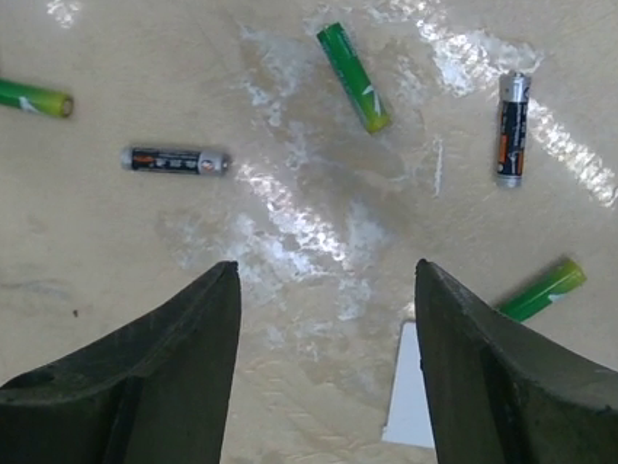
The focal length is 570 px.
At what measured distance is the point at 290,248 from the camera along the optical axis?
245 millimetres

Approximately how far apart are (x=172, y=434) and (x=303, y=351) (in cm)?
17.4

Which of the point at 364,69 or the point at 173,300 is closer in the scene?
the point at 173,300

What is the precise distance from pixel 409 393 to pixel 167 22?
0.618 ft

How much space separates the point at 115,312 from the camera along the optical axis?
0.264m

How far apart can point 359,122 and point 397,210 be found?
0.039 metres

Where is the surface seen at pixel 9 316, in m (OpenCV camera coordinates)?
(-0.139, 0.039, 0.271)

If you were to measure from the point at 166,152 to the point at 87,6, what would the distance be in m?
0.065

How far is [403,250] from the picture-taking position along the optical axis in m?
0.240

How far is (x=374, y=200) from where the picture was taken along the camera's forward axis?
0.235 meters

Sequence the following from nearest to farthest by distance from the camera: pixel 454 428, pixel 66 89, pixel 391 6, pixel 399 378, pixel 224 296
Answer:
1. pixel 454 428
2. pixel 224 296
3. pixel 391 6
4. pixel 66 89
5. pixel 399 378

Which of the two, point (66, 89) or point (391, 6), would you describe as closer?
point (391, 6)

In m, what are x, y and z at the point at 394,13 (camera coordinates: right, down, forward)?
(0.033, -0.083, 0.212)

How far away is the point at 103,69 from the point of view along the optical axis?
231 mm

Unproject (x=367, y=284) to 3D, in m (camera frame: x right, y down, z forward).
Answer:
(0.025, 0.022, 0.246)

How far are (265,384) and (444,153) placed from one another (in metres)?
0.132

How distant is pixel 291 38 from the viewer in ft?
0.719

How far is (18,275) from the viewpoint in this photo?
26.4cm

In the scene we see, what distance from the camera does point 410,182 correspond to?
23.1 cm

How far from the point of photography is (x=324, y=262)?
0.246 metres

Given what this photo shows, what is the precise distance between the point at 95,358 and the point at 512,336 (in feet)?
0.213

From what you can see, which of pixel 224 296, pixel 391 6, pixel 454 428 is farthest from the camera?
pixel 391 6

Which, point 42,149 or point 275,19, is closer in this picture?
point 275,19
